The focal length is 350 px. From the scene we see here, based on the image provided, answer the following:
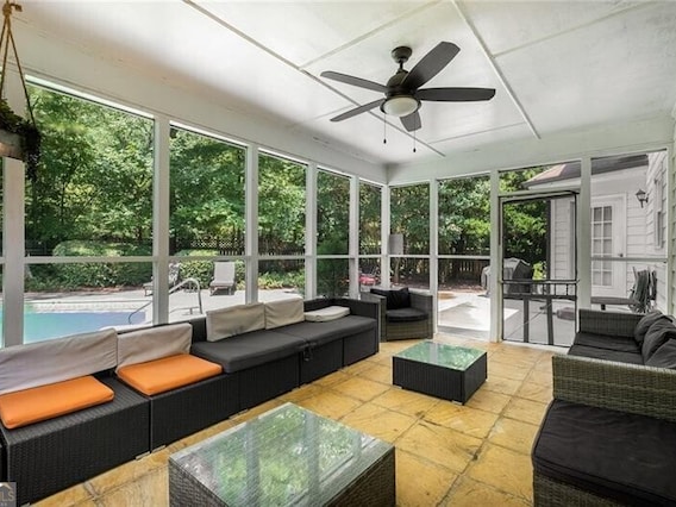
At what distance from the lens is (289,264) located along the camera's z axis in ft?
16.3

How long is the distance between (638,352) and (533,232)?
2477 millimetres

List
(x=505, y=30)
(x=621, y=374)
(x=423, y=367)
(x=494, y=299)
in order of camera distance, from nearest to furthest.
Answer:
(x=621, y=374) → (x=505, y=30) → (x=423, y=367) → (x=494, y=299)

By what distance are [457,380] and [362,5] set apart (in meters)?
3.10

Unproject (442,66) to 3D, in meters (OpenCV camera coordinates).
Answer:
(0.71, -1.28, 2.41)

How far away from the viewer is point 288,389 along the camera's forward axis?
342 centimetres

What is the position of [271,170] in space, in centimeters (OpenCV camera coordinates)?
(-91, -113, 469)

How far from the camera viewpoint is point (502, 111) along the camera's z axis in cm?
416

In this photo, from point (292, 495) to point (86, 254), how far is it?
8.80 feet

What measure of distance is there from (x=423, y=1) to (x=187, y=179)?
2.74m

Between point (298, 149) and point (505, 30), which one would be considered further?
point (298, 149)

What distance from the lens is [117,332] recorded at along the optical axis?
2821mm

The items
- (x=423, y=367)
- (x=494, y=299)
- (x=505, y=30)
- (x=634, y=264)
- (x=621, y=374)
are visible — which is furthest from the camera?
(x=494, y=299)

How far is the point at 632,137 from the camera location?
4.54 metres

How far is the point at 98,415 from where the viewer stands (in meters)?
2.12

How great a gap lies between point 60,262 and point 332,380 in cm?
279

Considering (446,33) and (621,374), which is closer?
(621,374)

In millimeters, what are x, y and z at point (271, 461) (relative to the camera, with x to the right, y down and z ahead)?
(-344, 1070, 1775)

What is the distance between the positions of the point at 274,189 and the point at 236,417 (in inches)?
114

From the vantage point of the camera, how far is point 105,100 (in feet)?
9.97

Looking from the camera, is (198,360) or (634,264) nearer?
(198,360)

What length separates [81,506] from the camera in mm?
1856

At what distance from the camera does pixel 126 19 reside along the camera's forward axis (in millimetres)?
2439
